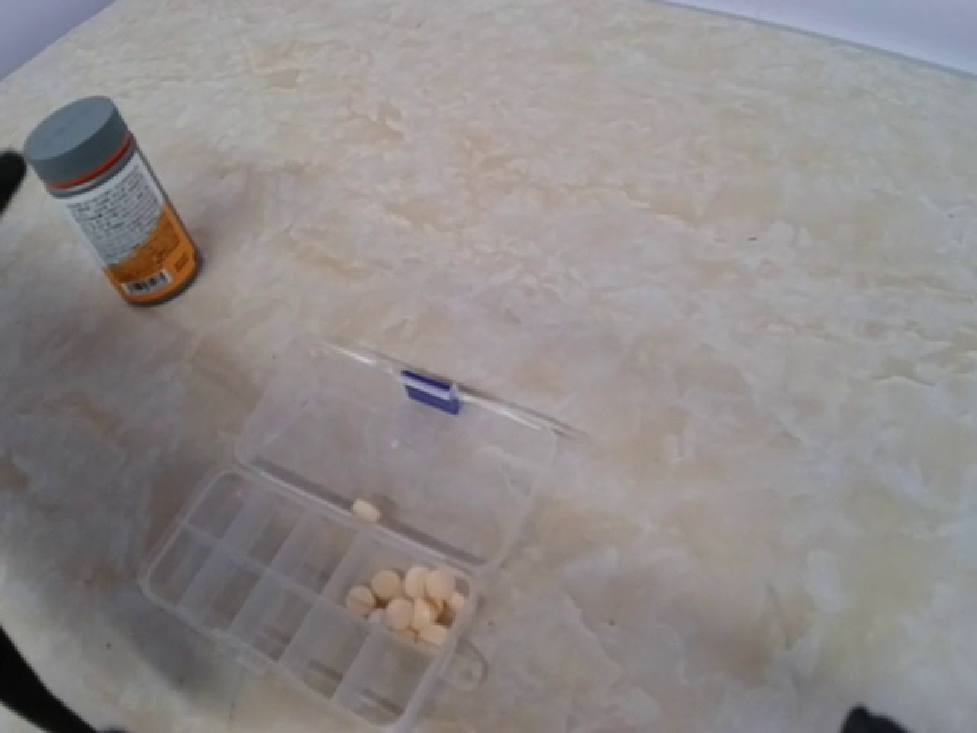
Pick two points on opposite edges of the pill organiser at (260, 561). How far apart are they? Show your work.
Physical size ≈ 14.2 cm
Edge pixels: (273, 673), (420, 371)
Apparent size = √((420 − 273)² + (673 − 371)²) = 336 px
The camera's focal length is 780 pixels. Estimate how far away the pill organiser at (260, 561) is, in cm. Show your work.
Distance from the camera = focal length × physical size ÷ apparent size = 780 × 14.2 ÷ 336 = 33.0 cm
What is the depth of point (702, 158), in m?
0.424
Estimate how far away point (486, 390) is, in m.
0.347
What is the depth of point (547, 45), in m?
0.524
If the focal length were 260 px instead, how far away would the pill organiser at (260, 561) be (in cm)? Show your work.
Distance from the camera = focal length × physical size ÷ apparent size = 260 × 14.2 ÷ 336 = 11.0 cm
